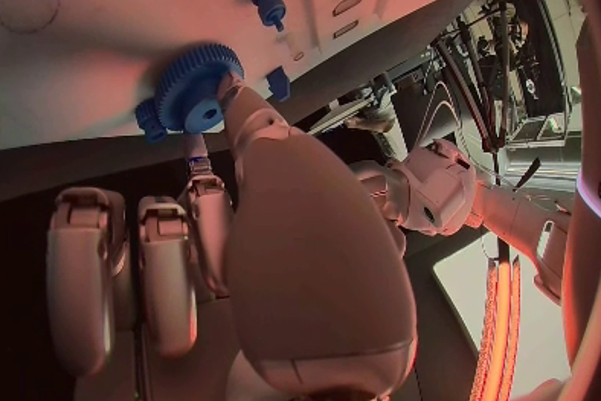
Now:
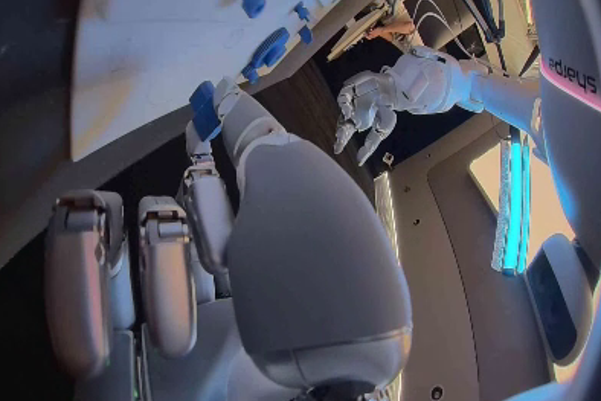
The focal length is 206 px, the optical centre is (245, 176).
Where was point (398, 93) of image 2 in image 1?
[414, 206]
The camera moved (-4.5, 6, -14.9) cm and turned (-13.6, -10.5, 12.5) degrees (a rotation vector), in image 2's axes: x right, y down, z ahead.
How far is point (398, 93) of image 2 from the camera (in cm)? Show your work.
In image 1: (414, 206)
Lens distortion: too large to triangulate
Depth by eye: about 30.2 cm
